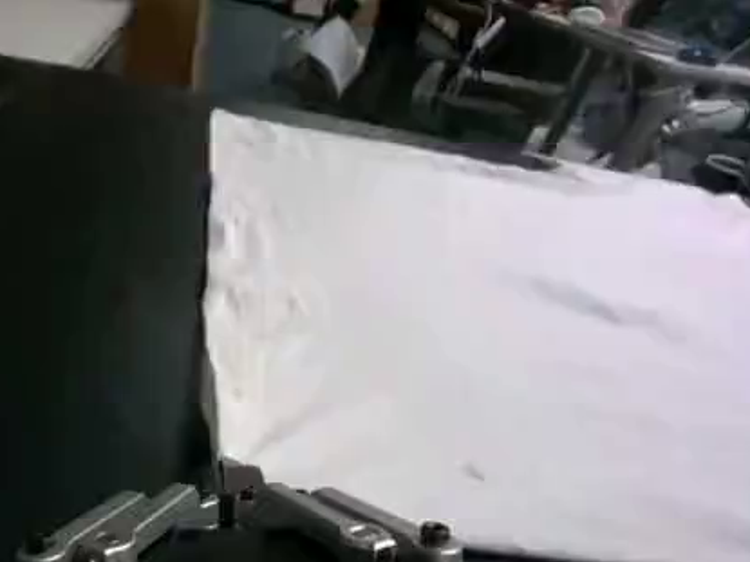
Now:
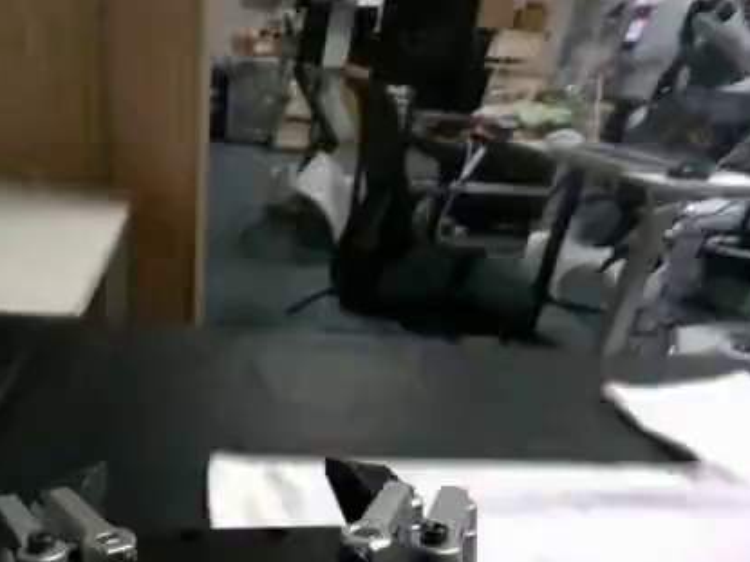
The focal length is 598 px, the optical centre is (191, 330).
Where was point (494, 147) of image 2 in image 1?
[514, 16]
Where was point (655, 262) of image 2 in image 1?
[645, 155]
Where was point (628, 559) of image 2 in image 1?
[522, 268]
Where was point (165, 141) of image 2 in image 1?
out of view
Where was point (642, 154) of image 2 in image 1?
[659, 38]
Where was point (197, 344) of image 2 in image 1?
[184, 99]
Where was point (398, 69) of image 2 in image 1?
out of view
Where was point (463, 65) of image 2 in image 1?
out of view
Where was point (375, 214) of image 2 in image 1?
[380, 69]
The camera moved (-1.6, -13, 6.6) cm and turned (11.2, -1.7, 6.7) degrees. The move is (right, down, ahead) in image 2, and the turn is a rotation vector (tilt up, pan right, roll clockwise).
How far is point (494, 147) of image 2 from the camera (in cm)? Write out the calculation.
In image 1: (514, 16)
Lens distortion: small
Without the rotation = (514, 16) rotated by (-11.2, 1.7, -6.7) degrees = (479, 116)
Disparity in y = 116 - 147 = -31 px
Pixels from centre = 116 - 330 = -214 px
Depth = (focal length * move down - pixels from centre * move ahead) / disparity = (598 * (-13) - (-214) * 6.6) / (-31) = (-7774 - (-1412.4)) / (-31) = -6361.6 / (-31) = 205.2 cm
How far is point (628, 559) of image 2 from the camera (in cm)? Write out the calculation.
In image 1: (522, 268)
Lens distortion: small
Without the rotation = (522, 268) rotated by (-11.2, 1.7, -6.7) degrees = (540, 345)
Disparity in y = 345 - 559 = -214 px
Pixels from centre = 345 - 330 = 15 px
Depth = (focal length * move down - pixels from centre * move ahead) / disparity = (598 * (-13) - 15 * 6.6) / (-214) = (-7774 - 99) / (-214) = -7873 / (-214) = 36.8 cm
